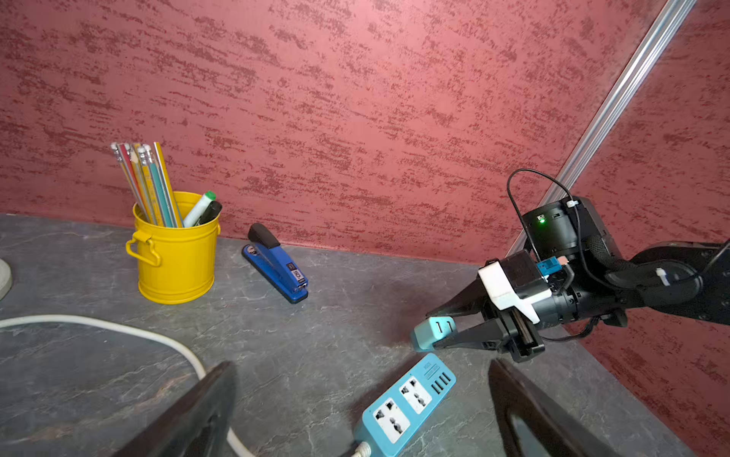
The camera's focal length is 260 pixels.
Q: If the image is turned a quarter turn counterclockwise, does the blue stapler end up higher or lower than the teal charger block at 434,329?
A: lower
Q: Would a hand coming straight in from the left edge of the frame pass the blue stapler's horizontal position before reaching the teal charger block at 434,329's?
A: yes
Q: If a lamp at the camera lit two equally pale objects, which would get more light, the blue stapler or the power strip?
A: the power strip
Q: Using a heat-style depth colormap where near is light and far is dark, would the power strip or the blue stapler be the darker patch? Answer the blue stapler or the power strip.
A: the blue stapler
